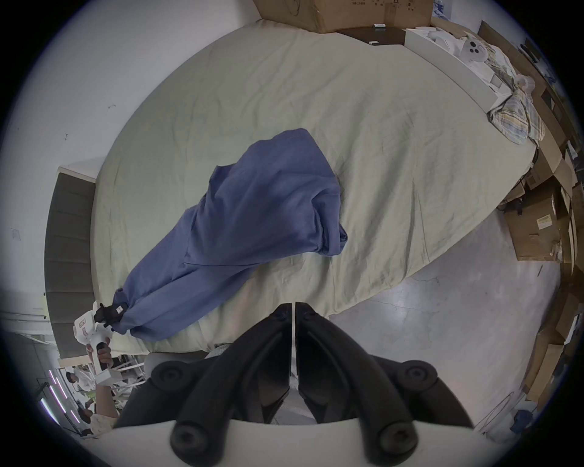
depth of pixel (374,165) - 8 in.
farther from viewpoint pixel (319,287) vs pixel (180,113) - Pixel (180,113).
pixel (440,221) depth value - 7 in.
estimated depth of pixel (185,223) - 9 in.
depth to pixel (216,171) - 8 in.
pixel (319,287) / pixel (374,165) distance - 7 in.
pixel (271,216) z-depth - 7 in.
